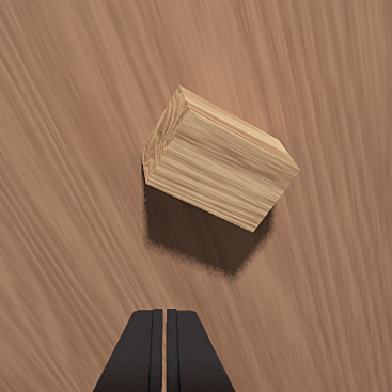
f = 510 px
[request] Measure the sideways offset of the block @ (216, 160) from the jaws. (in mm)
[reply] Right 20 mm.
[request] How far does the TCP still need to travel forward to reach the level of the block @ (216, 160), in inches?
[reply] 4.3 in.
